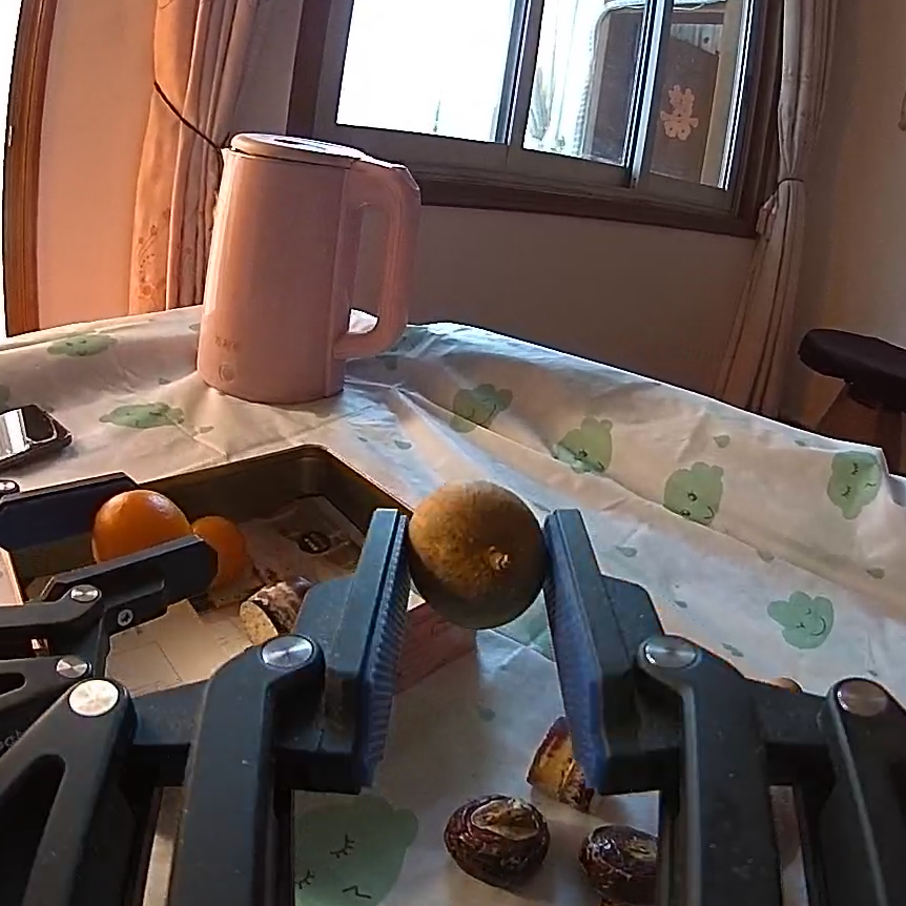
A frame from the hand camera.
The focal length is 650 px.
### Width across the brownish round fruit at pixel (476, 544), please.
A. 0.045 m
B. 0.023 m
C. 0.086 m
B.

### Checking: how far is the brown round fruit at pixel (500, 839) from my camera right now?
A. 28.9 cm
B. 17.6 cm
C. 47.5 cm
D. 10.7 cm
B.

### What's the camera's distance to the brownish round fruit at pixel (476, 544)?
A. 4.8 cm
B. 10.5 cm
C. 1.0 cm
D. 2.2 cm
B.

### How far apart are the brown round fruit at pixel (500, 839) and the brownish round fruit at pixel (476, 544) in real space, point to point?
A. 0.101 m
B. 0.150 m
B.

